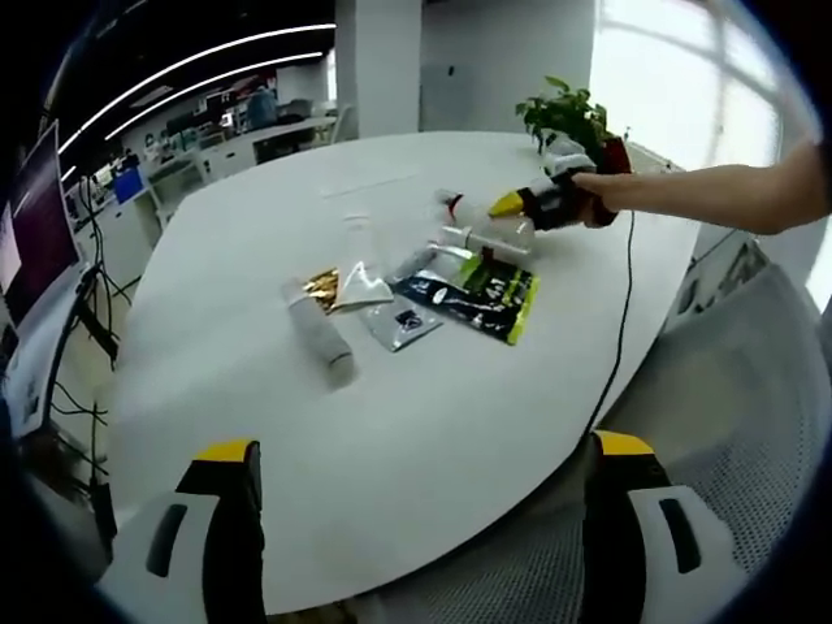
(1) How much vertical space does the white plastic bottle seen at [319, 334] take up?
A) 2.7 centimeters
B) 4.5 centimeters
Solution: A) 2.7 centimeters
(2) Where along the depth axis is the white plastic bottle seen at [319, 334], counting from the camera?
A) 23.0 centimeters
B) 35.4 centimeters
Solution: A) 23.0 centimeters
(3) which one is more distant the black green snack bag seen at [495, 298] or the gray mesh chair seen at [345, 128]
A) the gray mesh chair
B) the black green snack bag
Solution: A) the gray mesh chair
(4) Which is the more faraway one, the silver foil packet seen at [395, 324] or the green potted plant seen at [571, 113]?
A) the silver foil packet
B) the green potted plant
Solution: B) the green potted plant
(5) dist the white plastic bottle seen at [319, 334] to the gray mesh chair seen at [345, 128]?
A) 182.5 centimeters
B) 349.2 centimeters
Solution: A) 182.5 centimeters
